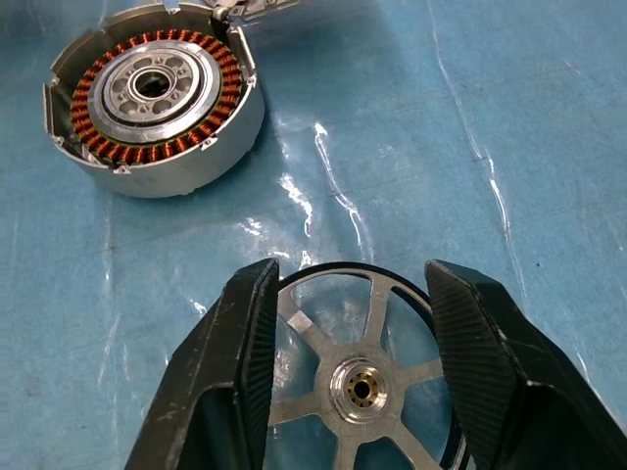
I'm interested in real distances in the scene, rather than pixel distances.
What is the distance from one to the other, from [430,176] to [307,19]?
12.1cm

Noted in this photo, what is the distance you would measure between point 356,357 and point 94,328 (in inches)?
4.36

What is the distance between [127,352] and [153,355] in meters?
0.011

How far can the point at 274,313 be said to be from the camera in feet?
0.301

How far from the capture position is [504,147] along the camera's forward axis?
18.0 cm

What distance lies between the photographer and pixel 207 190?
0.588ft

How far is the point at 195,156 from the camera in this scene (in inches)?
5.96

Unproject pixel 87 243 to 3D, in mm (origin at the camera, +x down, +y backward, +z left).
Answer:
(3, -174, 101)

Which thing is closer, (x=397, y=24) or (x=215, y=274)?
(x=215, y=274)

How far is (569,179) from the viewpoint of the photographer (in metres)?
0.173

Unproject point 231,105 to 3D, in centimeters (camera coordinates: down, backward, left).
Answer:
(-5.7, -16.6, 3.3)

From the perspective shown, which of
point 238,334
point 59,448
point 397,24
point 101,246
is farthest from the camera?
point 397,24

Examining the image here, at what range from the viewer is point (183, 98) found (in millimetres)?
164

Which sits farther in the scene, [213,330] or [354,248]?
[354,248]

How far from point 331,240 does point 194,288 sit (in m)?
0.061

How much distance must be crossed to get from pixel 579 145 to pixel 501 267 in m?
0.077

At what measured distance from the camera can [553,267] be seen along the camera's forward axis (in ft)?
0.516

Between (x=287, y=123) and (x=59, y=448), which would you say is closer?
(x=59, y=448)

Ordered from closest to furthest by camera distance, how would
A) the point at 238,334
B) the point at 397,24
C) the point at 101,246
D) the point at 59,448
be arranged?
the point at 238,334
the point at 59,448
the point at 101,246
the point at 397,24

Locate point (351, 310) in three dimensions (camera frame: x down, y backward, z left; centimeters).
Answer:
(2.9, -15.3, -1.7)

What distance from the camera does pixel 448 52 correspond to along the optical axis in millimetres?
206

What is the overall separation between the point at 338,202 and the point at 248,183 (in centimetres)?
4.3

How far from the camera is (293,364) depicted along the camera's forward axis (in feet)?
0.476
